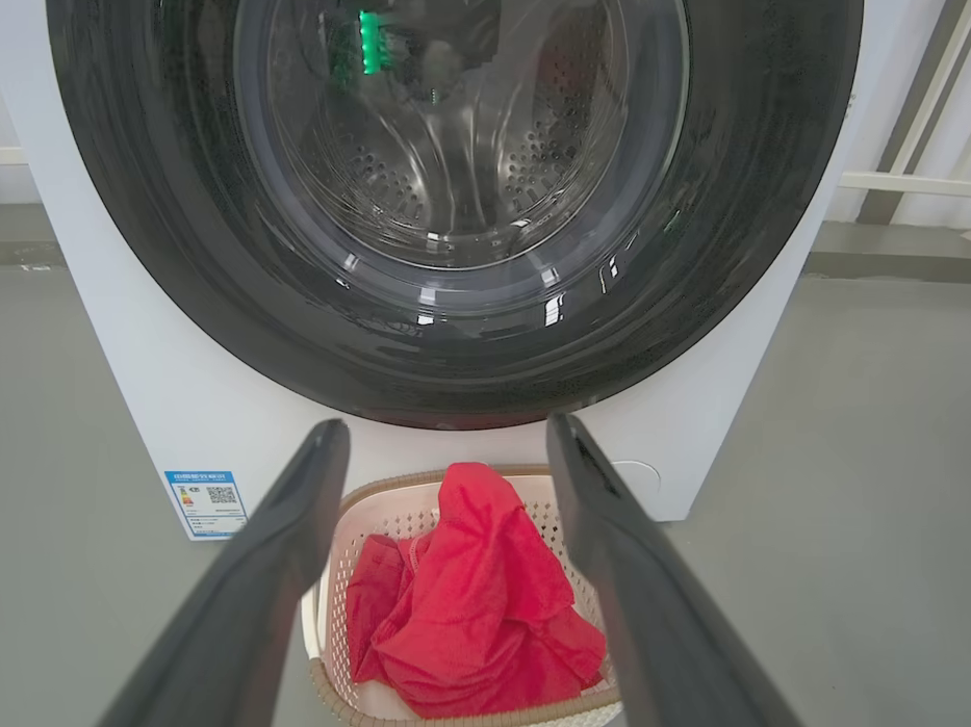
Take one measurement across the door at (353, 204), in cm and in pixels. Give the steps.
Real size ≈ 46.1 cm
Edge pixels: (103, 204), (806, 204)
Size in the image = 806 - 103 = 703 px
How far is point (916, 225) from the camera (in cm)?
137.2
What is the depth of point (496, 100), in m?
0.347
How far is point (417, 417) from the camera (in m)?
0.427
